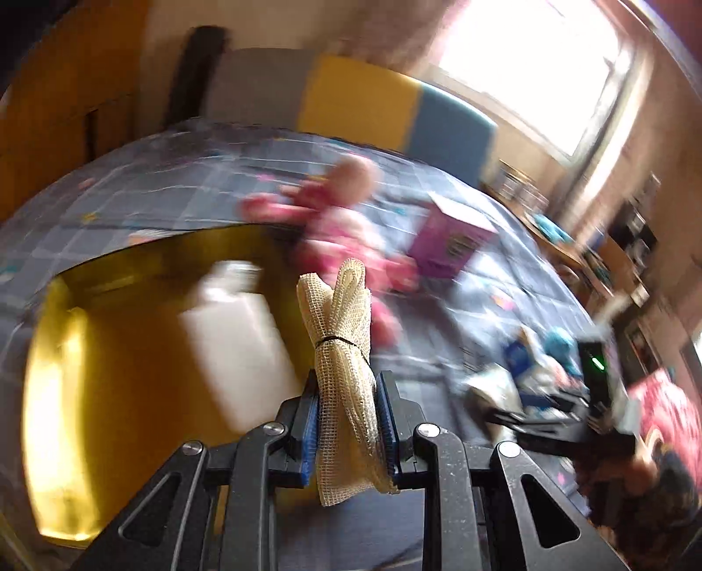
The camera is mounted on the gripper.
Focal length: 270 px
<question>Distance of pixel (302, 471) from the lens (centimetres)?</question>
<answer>6.6 centimetres</answer>
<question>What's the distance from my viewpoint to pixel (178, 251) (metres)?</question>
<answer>0.262 metres</answer>
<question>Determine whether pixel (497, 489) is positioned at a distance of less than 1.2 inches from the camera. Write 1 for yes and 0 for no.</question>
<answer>0</answer>
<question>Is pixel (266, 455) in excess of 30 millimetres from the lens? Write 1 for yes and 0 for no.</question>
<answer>1</answer>
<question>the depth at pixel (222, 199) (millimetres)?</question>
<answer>411 millimetres</answer>
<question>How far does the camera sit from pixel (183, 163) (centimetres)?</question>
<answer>47.3 centimetres</answer>
